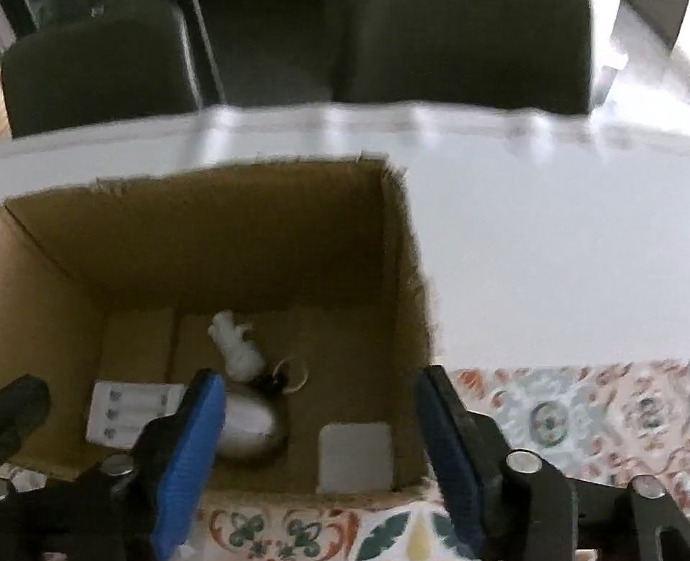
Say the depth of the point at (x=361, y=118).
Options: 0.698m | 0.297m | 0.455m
0.455m

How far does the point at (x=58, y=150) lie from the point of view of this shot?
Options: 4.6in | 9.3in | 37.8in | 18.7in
18.7in

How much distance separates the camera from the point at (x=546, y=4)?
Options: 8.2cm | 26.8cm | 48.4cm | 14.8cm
48.4cm

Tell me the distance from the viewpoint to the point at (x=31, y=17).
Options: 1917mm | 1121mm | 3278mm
1121mm

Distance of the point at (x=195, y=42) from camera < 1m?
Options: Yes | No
No

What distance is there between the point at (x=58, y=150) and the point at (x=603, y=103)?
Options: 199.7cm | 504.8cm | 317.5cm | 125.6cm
199.7cm

